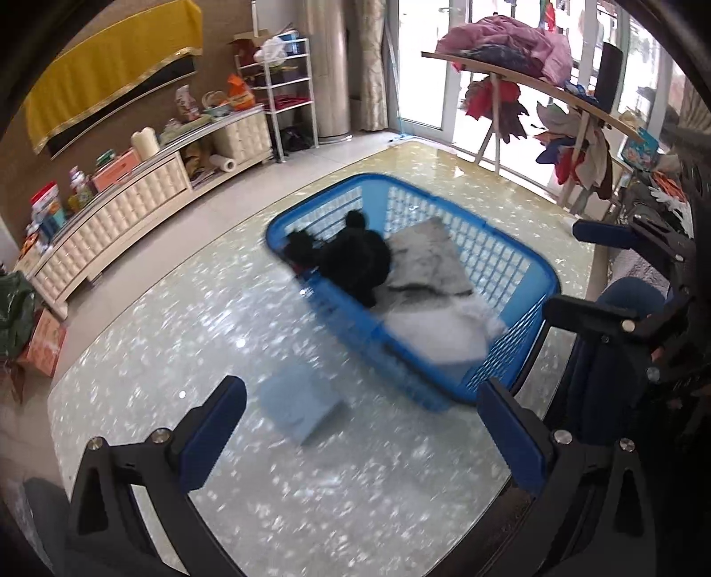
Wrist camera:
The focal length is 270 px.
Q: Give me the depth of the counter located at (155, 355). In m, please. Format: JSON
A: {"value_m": 0.308}
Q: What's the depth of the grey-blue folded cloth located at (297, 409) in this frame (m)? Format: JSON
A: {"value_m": 0.272}
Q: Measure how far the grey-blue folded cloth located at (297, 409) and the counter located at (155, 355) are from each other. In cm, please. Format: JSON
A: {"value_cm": 23.5}
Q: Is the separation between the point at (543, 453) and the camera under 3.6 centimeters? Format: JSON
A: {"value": false}
